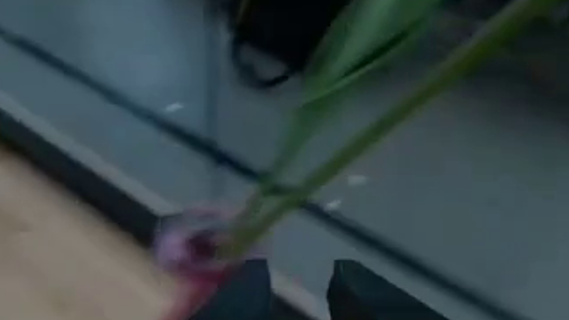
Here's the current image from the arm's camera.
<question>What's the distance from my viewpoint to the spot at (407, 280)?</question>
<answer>154.6 centimeters from the camera.</answer>
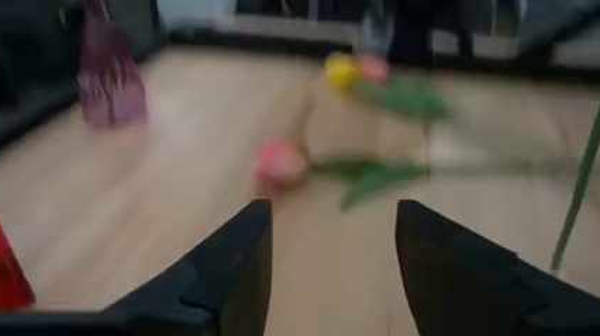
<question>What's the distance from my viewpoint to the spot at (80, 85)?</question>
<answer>45.9 centimeters from the camera.</answer>
